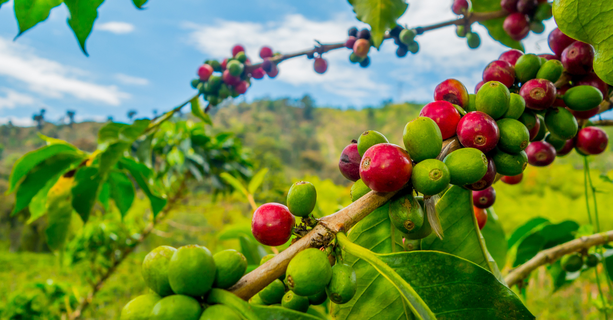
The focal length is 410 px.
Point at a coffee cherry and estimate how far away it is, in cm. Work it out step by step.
Pixel: (385, 168)
Opposite edges: (359, 170), (411, 165)
Apparent span = sqrt((411 - 359)^2 + (170 - 165)^2) = 52 px
Physical span: about 1.4 cm
Distance from the camera = focal length * physical span / apparent span = 410 * 1.4 / 52 = 11.0 cm
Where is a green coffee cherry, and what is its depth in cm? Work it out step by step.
Pixel: (308, 272)
Opposite edges: (264, 300), (323, 252)
Apparent span = sqrt((323 - 264)^2 + (300 - 252)^2) = 76 px
Physical span: about 1.9 cm
Distance from the camera = focal length * physical span / apparent span = 410 * 1.9 / 76 = 10.2 cm
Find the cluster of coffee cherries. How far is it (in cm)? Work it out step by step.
Pixel: (185, 284)
Opposite edges: (121, 311), (246, 263)
Apparent span = sqrt((246 - 121)^2 + (311 - 263)^2) = 134 px
Physical span: about 3.4 cm
Distance from the camera = focal length * physical span / apparent span = 410 * 3.4 / 134 = 10.4 cm
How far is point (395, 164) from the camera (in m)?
0.112
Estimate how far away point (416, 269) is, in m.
0.114
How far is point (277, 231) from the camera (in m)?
0.118
